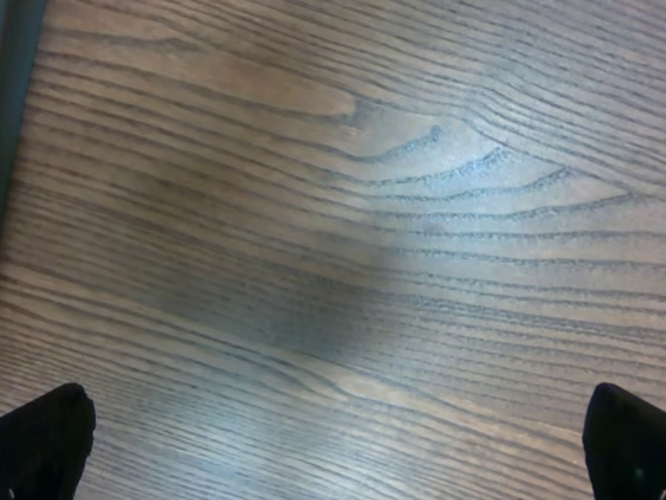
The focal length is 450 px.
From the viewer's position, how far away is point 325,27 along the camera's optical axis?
19.4 centimetres

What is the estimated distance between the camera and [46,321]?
0.710 ft

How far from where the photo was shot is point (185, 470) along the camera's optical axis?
231 mm

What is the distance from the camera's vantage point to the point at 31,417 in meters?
0.076

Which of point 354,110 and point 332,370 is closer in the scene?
point 354,110

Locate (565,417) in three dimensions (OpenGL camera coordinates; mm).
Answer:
(117, -84, -225)

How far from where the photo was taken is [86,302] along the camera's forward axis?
21.5 centimetres

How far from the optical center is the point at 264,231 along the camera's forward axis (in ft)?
0.686

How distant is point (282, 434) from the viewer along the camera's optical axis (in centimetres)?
22.7

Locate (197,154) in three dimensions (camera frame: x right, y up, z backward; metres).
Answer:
(-0.061, 0.043, -0.203)

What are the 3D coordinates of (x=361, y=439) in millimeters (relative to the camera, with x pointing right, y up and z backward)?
(14, -96, -228)

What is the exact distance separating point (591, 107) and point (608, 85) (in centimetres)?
1.2

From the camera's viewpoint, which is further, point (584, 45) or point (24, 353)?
point (24, 353)

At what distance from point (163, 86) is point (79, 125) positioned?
4.2 cm

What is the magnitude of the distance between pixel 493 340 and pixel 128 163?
0.191 meters

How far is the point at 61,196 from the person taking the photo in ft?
0.676

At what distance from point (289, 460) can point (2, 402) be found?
0.148 meters

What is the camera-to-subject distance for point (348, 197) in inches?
8.14

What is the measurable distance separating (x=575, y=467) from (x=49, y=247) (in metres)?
0.283

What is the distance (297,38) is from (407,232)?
0.098 meters
